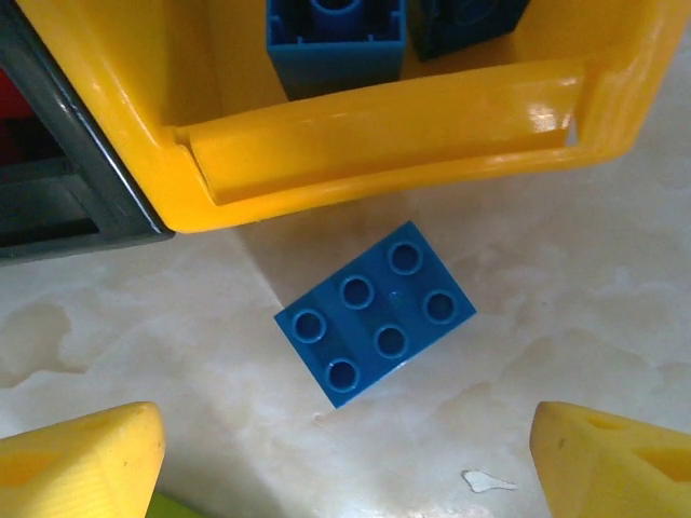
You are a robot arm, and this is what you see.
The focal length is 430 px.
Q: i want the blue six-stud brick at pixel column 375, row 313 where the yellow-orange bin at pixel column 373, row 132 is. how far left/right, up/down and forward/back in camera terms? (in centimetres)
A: left 0.2, up 4.4, back 2.0
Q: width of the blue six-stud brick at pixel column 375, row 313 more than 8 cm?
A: no
